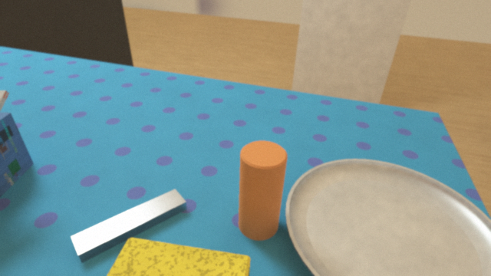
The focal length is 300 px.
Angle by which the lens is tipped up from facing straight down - 57°
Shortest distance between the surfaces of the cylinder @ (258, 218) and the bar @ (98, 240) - 5.2 centimetres
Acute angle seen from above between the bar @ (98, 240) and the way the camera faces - 50°
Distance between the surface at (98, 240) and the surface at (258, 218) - 13.2 centimetres
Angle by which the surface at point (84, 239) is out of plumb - 90°
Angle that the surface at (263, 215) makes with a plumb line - 0°
